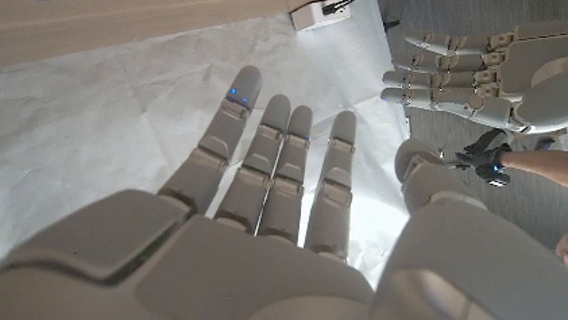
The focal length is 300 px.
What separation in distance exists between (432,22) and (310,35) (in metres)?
1.221

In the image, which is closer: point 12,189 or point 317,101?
point 12,189

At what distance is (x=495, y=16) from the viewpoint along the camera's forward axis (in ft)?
4.846

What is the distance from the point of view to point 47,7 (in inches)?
11.57

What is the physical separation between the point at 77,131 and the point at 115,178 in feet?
0.267

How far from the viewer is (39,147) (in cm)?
44.0

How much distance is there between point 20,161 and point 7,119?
0.054 meters

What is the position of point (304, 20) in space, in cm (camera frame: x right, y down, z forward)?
(5.1, -30.7, 72.4)

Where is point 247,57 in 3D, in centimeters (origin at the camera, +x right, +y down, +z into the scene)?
(-7.5, -20.1, 64.7)

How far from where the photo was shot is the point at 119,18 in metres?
0.388

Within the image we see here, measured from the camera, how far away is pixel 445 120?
1.752 m

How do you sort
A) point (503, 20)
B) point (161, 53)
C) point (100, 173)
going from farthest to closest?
point (503, 20) > point (161, 53) > point (100, 173)

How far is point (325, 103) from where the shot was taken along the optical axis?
77.5 centimetres

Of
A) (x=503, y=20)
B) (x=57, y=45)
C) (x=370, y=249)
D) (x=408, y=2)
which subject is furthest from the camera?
(x=408, y=2)

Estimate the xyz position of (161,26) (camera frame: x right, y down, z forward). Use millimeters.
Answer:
(-189, -191, 482)

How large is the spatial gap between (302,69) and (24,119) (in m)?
0.530

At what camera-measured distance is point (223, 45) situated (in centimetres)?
61.7

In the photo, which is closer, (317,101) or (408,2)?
(317,101)

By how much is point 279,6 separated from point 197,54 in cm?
19.7

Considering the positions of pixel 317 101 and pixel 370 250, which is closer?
pixel 317 101

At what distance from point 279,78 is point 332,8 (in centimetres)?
19.9

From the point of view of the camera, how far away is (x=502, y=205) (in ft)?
5.912

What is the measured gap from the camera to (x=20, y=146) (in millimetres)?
430
